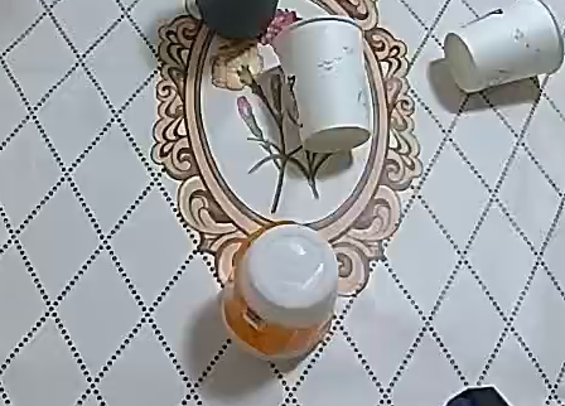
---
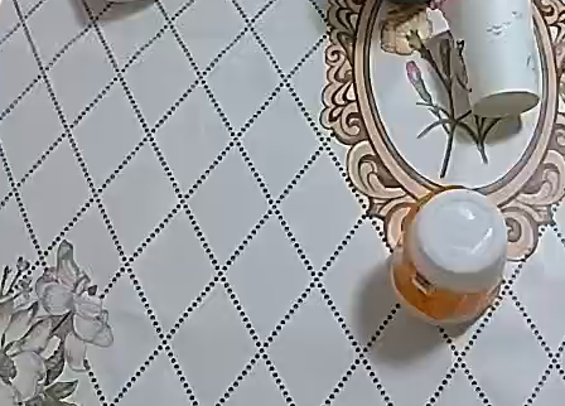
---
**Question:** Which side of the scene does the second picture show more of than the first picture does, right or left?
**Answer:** Left

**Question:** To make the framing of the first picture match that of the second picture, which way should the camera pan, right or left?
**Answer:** Left

